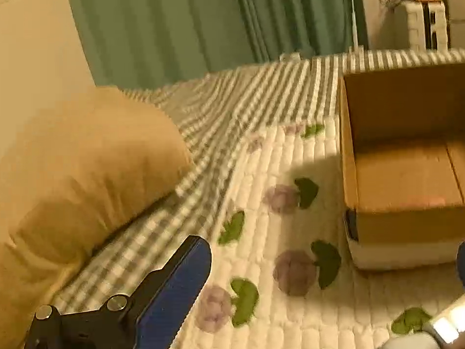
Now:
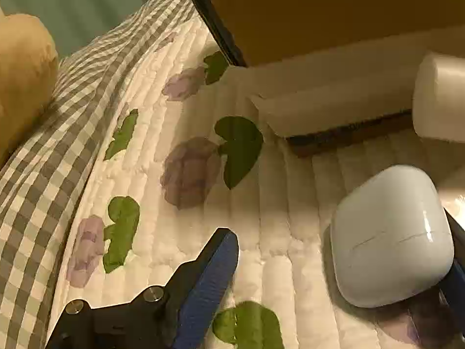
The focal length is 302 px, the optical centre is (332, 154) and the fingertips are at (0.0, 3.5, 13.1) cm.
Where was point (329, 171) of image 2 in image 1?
[377, 287]
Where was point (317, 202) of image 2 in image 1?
[370, 304]
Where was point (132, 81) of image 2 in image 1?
[231, 177]
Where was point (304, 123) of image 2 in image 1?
[375, 265]
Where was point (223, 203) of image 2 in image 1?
[318, 297]
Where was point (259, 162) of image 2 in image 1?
[339, 274]
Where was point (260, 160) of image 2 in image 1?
[339, 274]
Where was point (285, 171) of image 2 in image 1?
[353, 283]
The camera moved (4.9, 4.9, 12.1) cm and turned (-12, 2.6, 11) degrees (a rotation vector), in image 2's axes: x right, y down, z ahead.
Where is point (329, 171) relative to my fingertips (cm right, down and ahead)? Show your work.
Same point in image 1: (377, 287)
Lens distortion: too large to triangulate
Depth by eye ~ 14.7 cm
Right of the camera = (x - centre x) * depth / focal length = (329 - 332) * 14.7 / 302 = -0.1 cm
Down from the camera = (y - centre y) * depth / focal length = (171 - 154) * 14.7 / 302 = 0.8 cm
From the fingertips = (right, down, depth) - fingertips = (-0.1, 0.8, 14.7) - (0.0, 3.5, 13.1) = (-0.1, -2.7, 1.6) cm
Between the fingers? no
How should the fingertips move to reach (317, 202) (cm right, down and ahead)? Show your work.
Same point in image 1: (370, 304)
Lens distortion: too large to triangulate
Depth by eye ~ 13.7 cm
Right of the camera = (x - centre x) * depth / focal length = (317 - 332) * 13.7 / 302 = -0.7 cm
Down from the camera = (y - centre y) * depth / focal length = (202 - 154) * 13.7 / 302 = 2.2 cm
From the fingertips = (right, down, depth) - fingertips = (-0.7, 2.2, 13.7) - (0.0, 3.5, 13.1) = (-0.7, -1.3, 0.6) cm
Between the fingers? maybe
